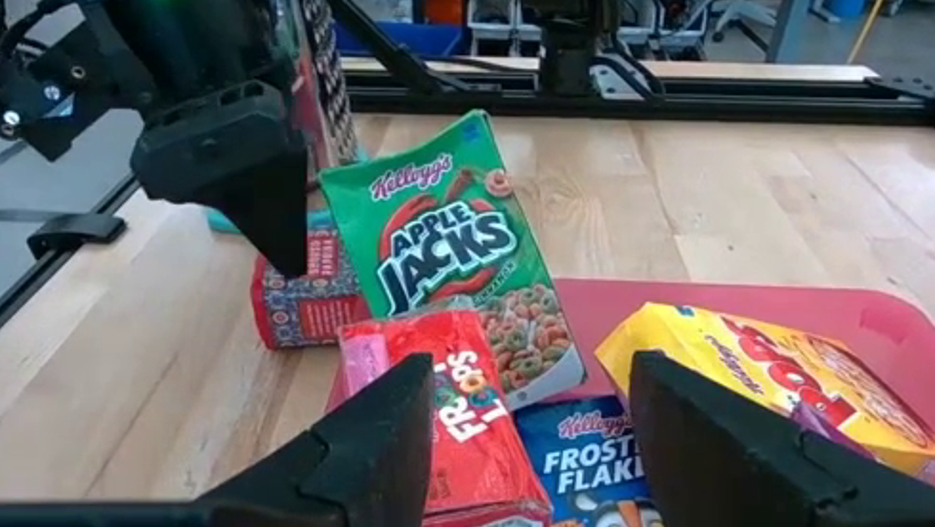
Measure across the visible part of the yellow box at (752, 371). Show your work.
Real span ≈ 13.7 cm
Edges: (611, 331), (925, 422)
Apparent span = √((925 − 611)² + (422 − 331)²) = 327 px
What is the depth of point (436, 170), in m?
0.252
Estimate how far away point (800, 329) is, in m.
0.288
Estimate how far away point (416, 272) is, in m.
0.249
